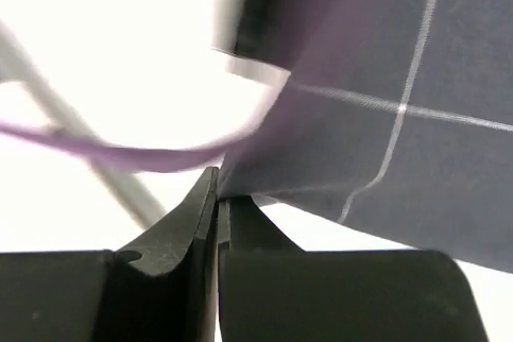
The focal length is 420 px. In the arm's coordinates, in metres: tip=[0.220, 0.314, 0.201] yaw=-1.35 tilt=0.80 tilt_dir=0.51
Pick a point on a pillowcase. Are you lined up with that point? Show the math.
Pillowcase: at (449, 75)
Where the gripper would land, going straight down: (296, 122)
Offset right in the picture ≈ 0.080 m
Offset up in the picture ≈ 0.033 m
Picture right, in the arm's axes = (cos(yaw), sin(yaw)) = (cos(-1.35), sin(-1.35)) = (0.219, -0.976)
Picture up, in the arm's axes = (-sin(yaw), cos(yaw)) = (0.976, 0.219)
Move = offset right × picture right + offset up × picture up = 0.080 × (0.219, -0.976) + 0.033 × (0.976, 0.219) = (0.050, -0.071) m
Goal = tip + move = (0.220, 0.314) + (0.050, -0.071) = (0.270, 0.243) m
Distance to move = √(0.050² + (-0.071)²) = 0.087 m
Lined up (within 0.02 m)? 0.087 ≥ 0.02, so no
